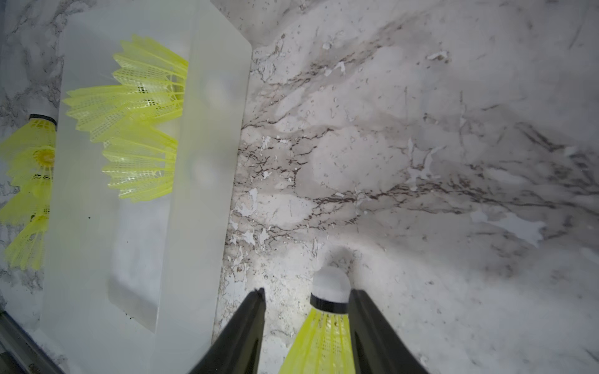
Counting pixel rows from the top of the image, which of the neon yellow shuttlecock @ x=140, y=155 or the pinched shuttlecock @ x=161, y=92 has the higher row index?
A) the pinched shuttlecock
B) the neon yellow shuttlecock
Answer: B
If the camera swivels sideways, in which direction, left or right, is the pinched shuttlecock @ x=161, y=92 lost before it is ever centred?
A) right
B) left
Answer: A
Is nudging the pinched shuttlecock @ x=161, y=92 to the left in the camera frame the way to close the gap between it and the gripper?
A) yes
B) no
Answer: B
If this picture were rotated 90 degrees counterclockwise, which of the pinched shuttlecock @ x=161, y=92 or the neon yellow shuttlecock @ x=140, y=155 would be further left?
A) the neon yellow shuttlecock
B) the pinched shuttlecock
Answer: B
